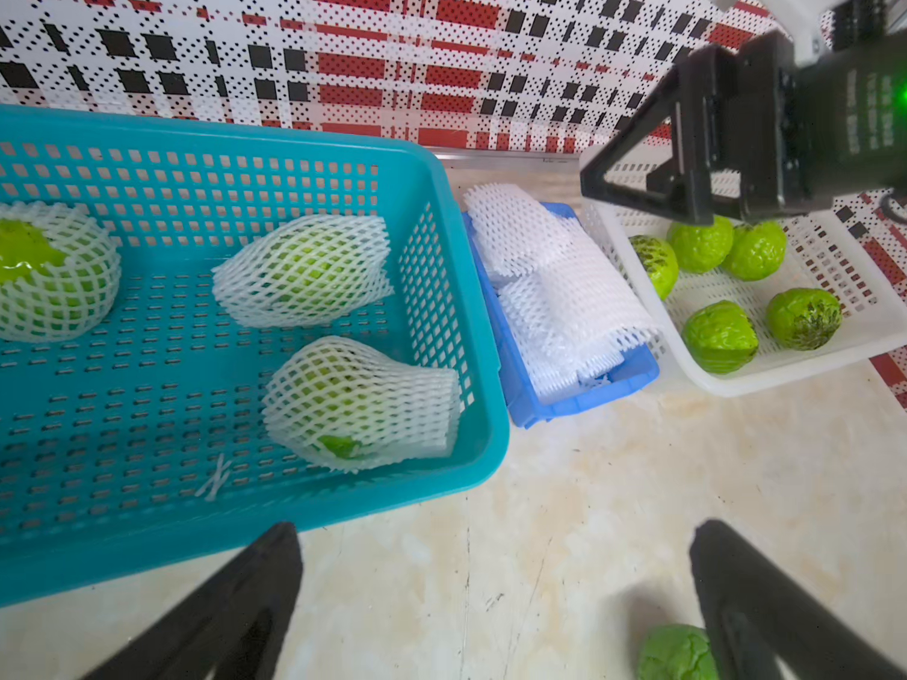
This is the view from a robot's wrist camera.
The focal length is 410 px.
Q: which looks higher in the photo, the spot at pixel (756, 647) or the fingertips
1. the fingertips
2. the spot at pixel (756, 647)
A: 1
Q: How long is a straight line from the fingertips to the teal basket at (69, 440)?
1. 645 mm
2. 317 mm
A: 2
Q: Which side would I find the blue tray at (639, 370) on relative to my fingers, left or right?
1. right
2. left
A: 1
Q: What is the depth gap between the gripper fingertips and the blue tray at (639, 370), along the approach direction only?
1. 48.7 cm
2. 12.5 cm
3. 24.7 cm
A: 3
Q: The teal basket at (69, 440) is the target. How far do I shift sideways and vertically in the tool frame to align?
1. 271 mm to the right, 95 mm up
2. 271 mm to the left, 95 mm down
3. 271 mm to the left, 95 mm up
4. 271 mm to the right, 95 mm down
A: 2
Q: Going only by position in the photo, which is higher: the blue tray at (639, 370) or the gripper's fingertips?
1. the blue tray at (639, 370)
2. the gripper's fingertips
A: 1
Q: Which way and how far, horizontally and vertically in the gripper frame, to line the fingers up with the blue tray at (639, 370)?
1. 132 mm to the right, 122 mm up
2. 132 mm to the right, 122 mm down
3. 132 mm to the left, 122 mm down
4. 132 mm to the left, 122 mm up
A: 2
